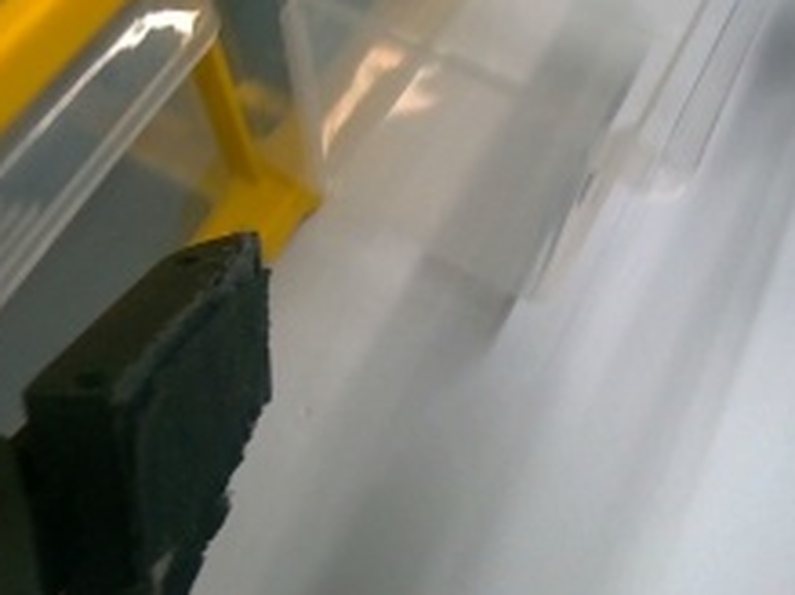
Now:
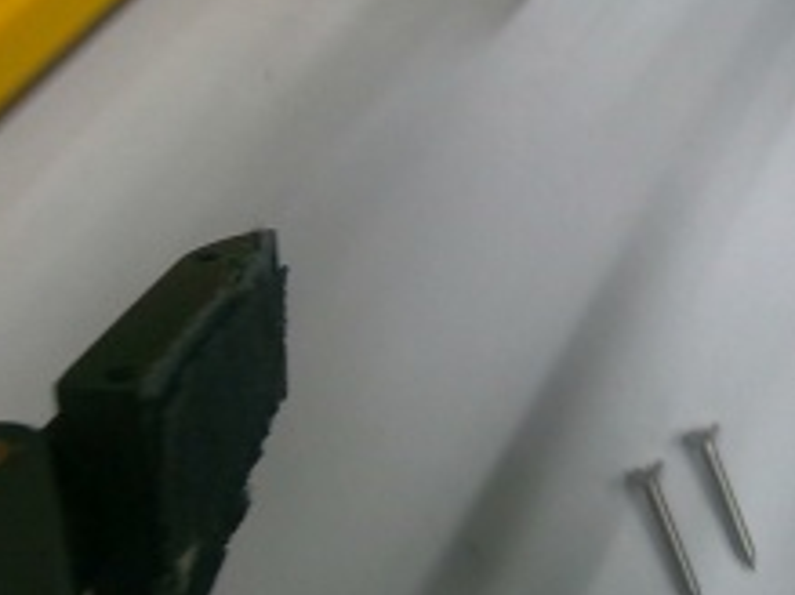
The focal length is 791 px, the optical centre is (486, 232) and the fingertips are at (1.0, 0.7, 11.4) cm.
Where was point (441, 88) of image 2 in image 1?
[446, 410]
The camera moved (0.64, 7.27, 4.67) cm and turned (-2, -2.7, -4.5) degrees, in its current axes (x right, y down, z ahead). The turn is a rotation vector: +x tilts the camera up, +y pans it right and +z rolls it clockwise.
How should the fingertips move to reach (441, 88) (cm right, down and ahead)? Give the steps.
Match in image 1: (446, 410)
Lens distortion: small
Without the rotation = (446, 410) rotated by (2, 2.7, 4.5) degrees = (471, 379)
Shift in y = 379 - 88 = 291 px
Pixels from centre = 379 - 232 = 147 px
Depth = (focal length * move down - pixels from centre * move ahead) / shift = (791 * 7.27 - 147 * 4.67) / 291 = (5750.57 - 686.49) / 291 = 5064.08 / 291 = 17.4 cm
Right of the camera = (x - centre x) * depth / focal length = (441 - 486) * 17.4 / 791 = -1.0 cm
Down from the camera = (y - centre y) * depth / focal length = (88 - 232) * 17.4 / 791 = -3.2 cm
Offset = (right, down, depth) - fingertips = (-1.0, -3.2, 17.4) - (1.0, 0.7, 11.4) = (-2.0, -3.9, 6.0) cm
Would closing now pinch that exact spot? no
